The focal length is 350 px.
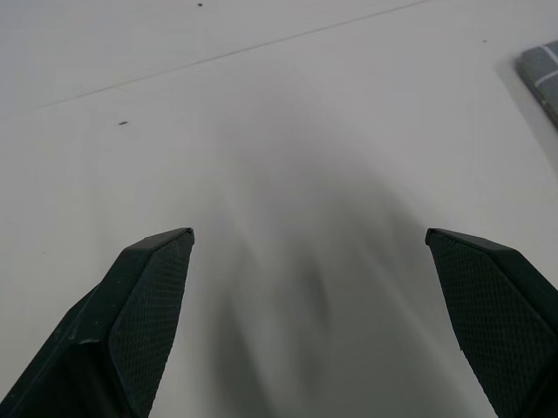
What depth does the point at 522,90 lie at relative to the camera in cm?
16.7

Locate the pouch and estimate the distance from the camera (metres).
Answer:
(542, 70), 0.162 metres

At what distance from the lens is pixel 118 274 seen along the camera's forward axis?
67 mm

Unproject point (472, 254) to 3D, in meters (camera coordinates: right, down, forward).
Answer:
(0.045, 0.010, 0.080)

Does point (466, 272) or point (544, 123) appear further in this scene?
point (544, 123)

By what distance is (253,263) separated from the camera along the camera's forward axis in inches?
5.22

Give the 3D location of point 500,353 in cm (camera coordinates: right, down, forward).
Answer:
(4.3, 2.9, 6.8)

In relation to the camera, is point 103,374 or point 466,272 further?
point 466,272

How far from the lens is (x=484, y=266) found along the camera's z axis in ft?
0.25

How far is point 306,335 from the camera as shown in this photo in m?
0.12

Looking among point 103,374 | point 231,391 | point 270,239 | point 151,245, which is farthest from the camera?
point 270,239

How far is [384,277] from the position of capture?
0.405ft

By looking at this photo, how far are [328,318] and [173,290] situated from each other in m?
0.06

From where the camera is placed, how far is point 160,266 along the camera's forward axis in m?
0.08

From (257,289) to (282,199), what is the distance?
0.04 meters

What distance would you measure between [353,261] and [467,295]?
50 millimetres

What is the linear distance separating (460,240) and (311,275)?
56 millimetres

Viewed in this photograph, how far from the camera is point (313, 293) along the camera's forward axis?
0.407 ft
